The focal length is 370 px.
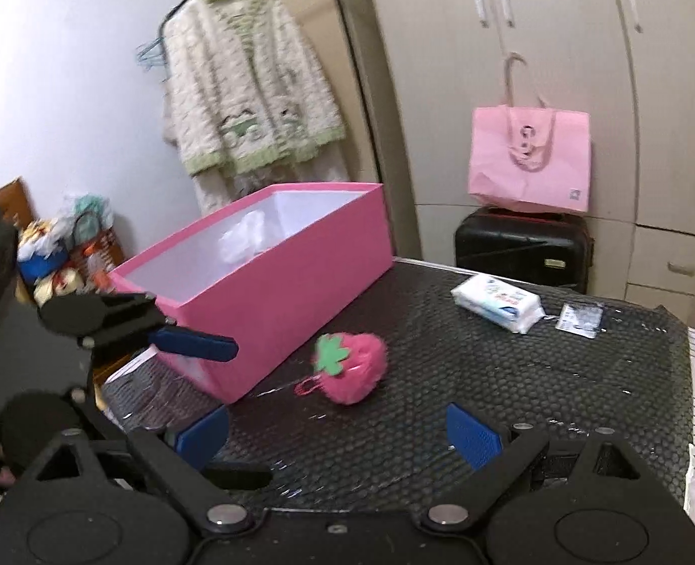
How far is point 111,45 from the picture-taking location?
1.114 metres

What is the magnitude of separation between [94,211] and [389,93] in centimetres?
119.9

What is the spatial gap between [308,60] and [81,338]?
1.220m

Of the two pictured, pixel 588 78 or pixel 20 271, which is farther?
pixel 20 271

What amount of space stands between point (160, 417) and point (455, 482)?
0.270 meters

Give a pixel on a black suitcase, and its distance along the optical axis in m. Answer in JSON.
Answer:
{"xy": [523, 247], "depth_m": 0.828}

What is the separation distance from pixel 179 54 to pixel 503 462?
120.3 cm

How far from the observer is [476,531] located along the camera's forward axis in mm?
51

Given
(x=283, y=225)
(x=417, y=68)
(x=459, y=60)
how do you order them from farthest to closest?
(x=417, y=68), (x=459, y=60), (x=283, y=225)

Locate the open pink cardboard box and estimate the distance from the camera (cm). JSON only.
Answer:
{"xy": [261, 285], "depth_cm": 31.7}

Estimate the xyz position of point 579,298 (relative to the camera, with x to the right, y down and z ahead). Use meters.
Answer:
(0.242, 0.011, 0.337)

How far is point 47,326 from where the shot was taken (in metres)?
0.151

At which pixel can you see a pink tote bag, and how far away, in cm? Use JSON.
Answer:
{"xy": [528, 164], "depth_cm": 81.6}

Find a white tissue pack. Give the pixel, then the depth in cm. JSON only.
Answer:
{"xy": [495, 297], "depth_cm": 34.5}

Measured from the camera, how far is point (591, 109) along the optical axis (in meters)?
0.742

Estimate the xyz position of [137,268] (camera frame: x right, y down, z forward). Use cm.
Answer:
(-25.5, -2.2, 40.5)

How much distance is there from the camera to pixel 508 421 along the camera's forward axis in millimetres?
238

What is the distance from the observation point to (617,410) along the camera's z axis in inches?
8.45

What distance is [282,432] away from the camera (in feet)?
0.904

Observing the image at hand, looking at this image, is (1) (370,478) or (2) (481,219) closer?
(1) (370,478)

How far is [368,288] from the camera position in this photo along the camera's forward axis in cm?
45.2
